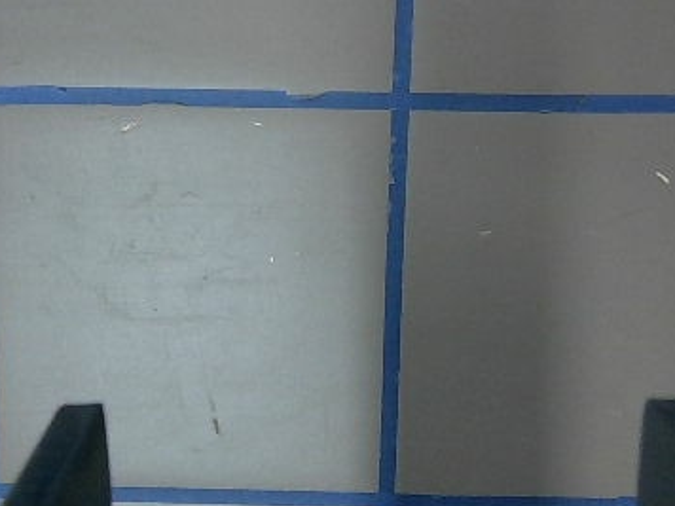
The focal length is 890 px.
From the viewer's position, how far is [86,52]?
484mm

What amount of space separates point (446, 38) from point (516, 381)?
0.20 meters

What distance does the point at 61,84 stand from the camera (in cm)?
48.8

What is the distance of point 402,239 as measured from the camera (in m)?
0.51

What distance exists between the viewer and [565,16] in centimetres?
48.2

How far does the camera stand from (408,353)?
0.52 meters

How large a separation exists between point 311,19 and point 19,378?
27.0 cm

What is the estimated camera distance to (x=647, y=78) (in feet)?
1.61

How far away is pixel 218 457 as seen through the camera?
0.54 m

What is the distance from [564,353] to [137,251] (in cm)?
25.4

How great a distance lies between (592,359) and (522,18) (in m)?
0.20

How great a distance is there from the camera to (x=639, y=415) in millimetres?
531

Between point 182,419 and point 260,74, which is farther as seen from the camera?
point 182,419

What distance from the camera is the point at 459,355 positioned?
52.3cm

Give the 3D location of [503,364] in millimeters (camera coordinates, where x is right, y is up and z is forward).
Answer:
(96, -65, 524)

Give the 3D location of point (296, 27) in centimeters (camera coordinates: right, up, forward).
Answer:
(-2.2, 12.4, 48.2)

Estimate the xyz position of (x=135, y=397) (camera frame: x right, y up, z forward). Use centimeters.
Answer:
(-12.0, -8.5, 52.7)

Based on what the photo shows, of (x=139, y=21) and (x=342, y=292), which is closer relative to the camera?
(x=139, y=21)

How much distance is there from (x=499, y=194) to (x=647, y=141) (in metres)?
0.09

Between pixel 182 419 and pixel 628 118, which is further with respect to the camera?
pixel 182 419

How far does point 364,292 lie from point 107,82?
0.619ft
